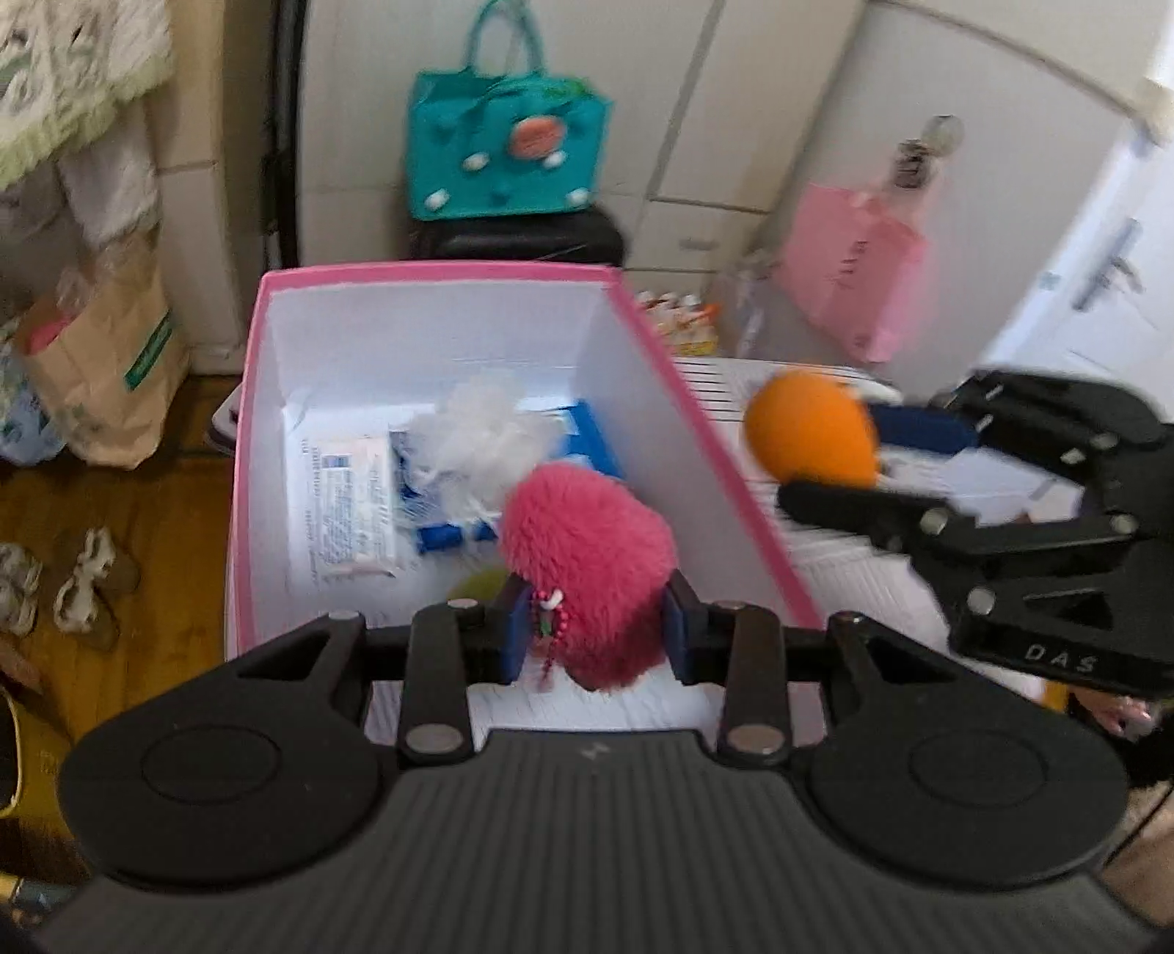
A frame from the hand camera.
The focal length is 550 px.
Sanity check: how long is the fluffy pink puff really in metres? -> Roughly 0.063 meters.
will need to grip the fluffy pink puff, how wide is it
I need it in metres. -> Roughly 0.036 meters.
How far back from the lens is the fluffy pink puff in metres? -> Roughly 0.139 meters.
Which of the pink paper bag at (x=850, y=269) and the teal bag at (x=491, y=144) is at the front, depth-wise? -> The teal bag.
